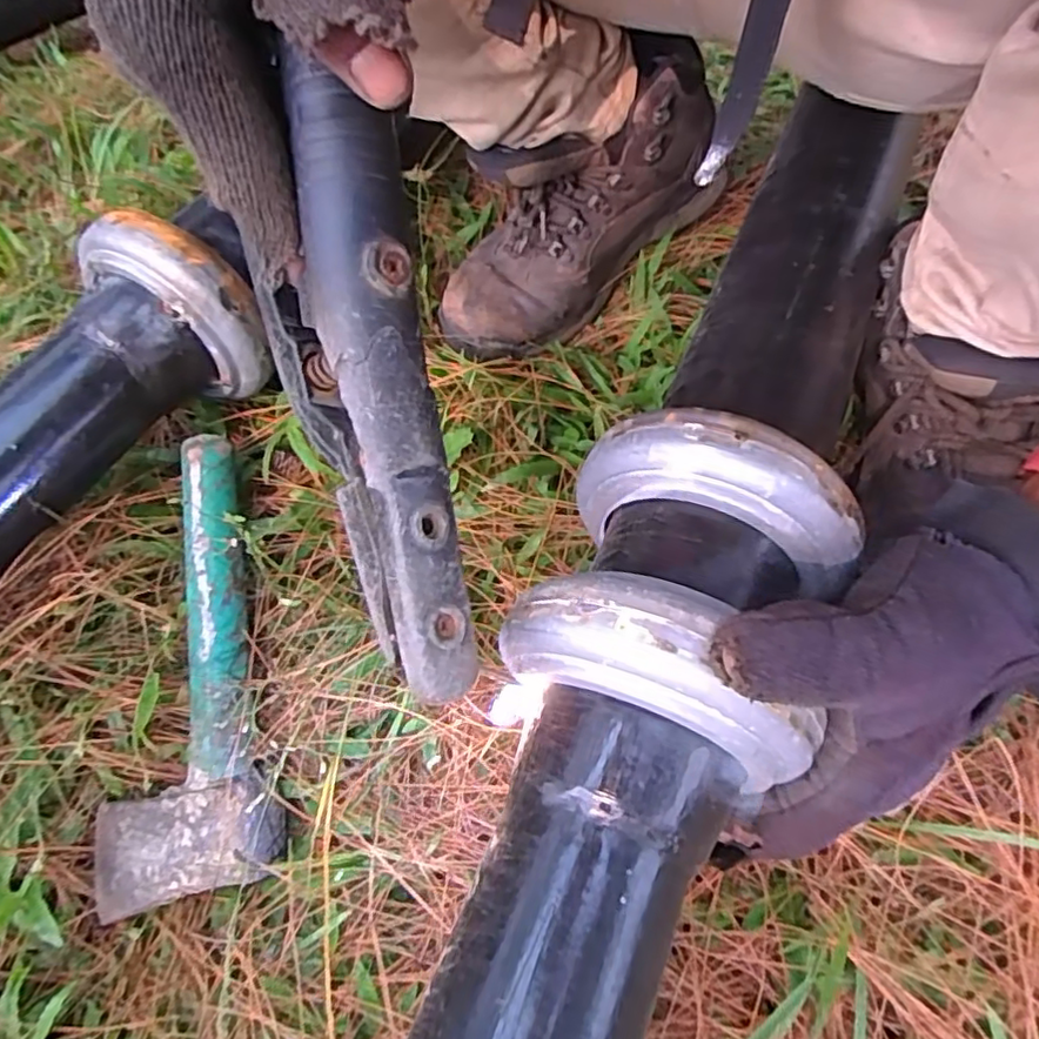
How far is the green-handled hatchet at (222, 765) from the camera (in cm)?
38.8
